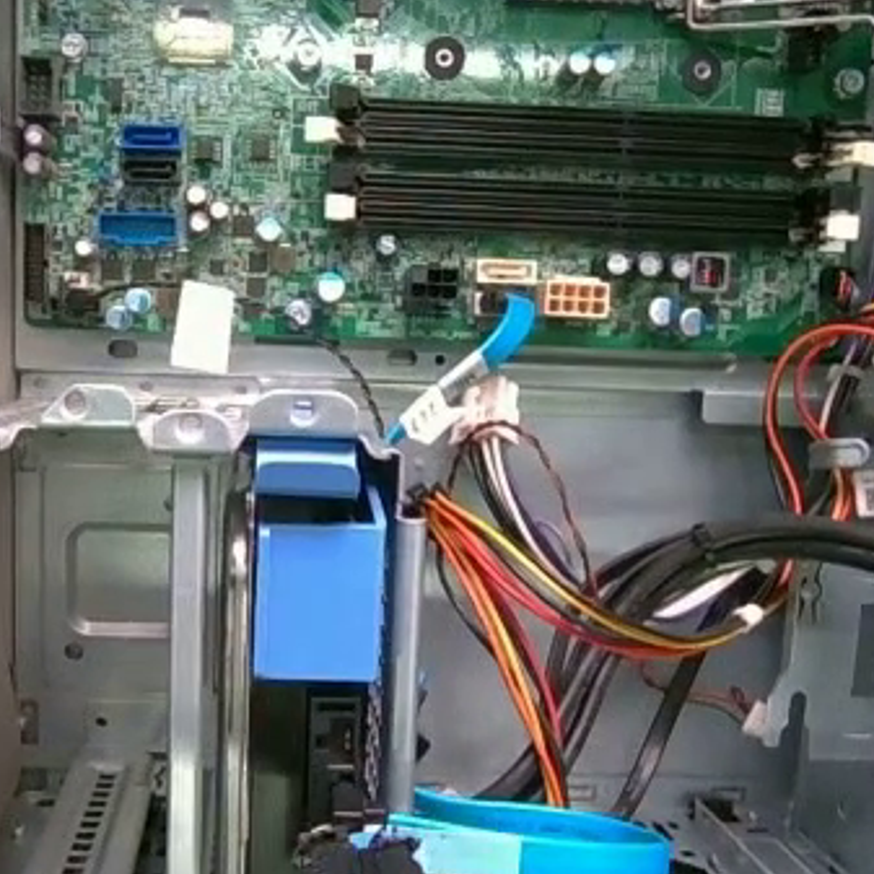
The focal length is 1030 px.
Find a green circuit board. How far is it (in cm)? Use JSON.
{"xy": [182, 1], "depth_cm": 28.9}
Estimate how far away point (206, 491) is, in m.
0.170
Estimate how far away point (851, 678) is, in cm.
27.7
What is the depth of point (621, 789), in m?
0.335
